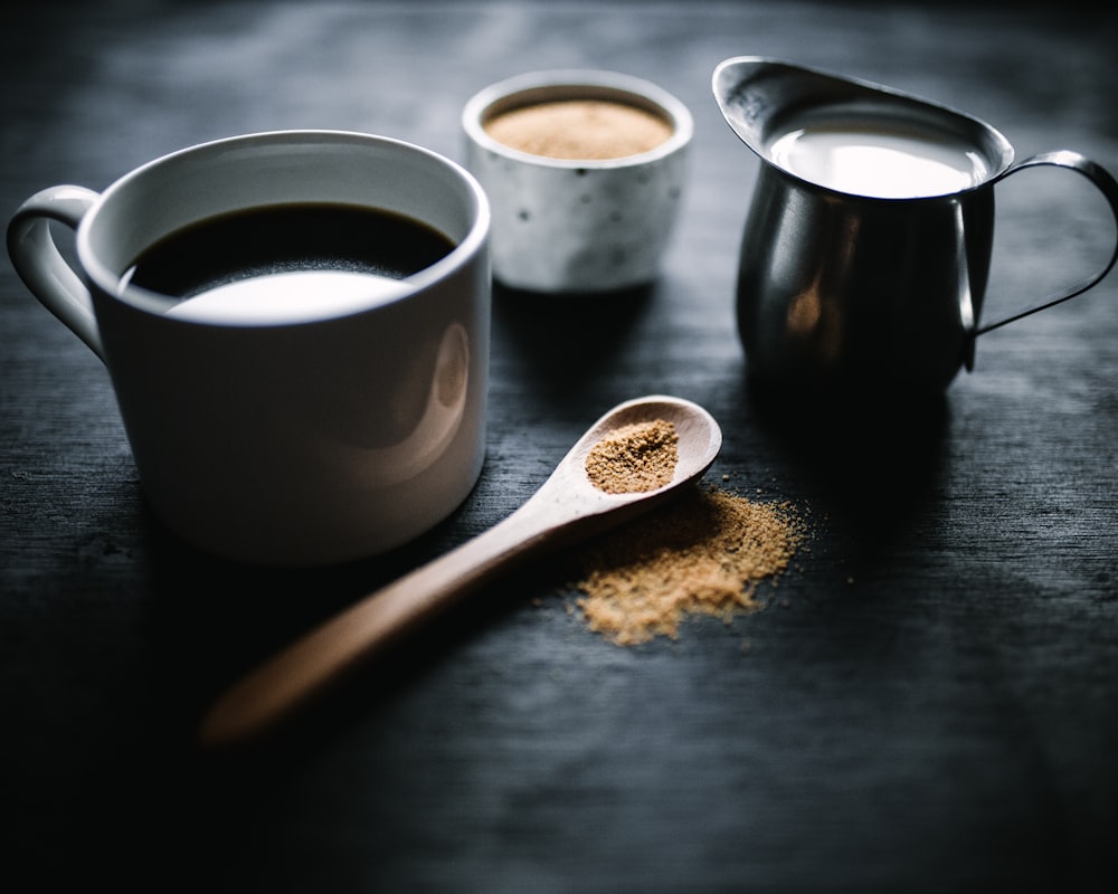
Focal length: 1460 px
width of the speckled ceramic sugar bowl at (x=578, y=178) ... 0.060 m
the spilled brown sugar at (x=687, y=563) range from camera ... 0.308 m
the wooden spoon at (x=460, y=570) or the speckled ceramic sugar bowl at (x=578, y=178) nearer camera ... the wooden spoon
